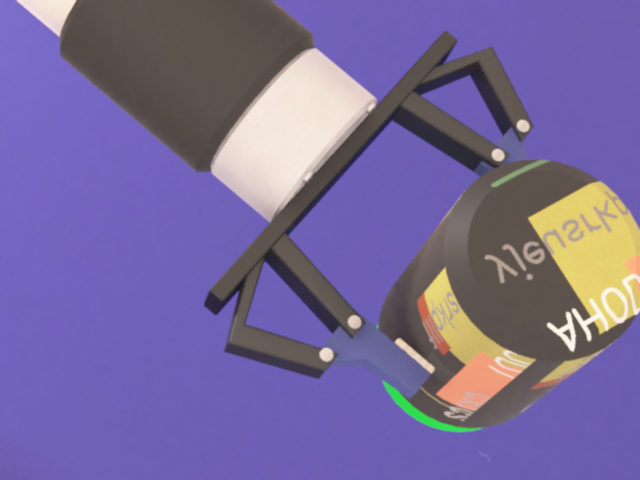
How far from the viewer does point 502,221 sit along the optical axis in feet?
1.790

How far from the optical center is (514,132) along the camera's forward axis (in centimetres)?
61.9

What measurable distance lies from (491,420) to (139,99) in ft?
0.547

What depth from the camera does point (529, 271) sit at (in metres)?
0.542

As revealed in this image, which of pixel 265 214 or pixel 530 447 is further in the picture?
pixel 530 447

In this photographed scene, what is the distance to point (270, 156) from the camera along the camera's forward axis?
58.3 cm

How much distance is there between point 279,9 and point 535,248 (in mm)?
127

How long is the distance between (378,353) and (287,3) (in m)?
0.438

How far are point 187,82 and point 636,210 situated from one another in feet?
1.468

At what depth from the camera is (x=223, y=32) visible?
582 millimetres

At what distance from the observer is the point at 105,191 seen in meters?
0.972

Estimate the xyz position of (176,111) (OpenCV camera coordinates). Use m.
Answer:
(-0.048, -0.043, 0.587)

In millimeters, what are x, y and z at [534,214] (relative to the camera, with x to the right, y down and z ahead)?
(67, -8, 548)

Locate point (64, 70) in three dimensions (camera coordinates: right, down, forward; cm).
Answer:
(-14.3, -9.5, 98.1)

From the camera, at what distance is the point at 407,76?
614 mm

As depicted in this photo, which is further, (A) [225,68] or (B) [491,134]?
(B) [491,134]

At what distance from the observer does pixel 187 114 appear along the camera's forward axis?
585 millimetres

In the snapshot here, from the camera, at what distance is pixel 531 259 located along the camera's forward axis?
0.543 metres

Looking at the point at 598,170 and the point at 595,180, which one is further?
the point at 598,170

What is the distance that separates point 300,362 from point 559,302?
0.090m

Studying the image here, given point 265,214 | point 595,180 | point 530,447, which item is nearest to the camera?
point 595,180

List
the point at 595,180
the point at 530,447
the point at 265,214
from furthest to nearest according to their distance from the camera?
the point at 530,447 → the point at 265,214 → the point at 595,180

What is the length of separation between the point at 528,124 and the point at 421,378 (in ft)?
0.330
